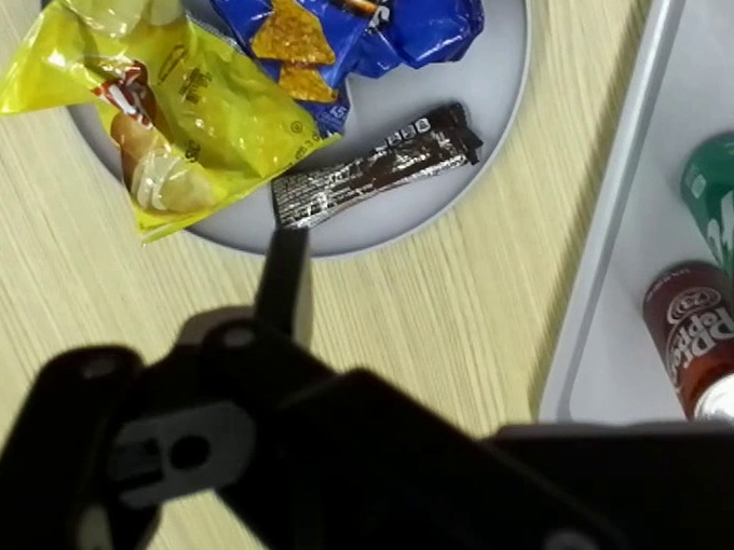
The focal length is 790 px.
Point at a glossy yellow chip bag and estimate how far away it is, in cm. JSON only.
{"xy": [207, 124], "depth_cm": 42.5}
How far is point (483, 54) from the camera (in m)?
0.426
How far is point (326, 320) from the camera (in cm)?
49.9
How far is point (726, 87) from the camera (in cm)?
42.3
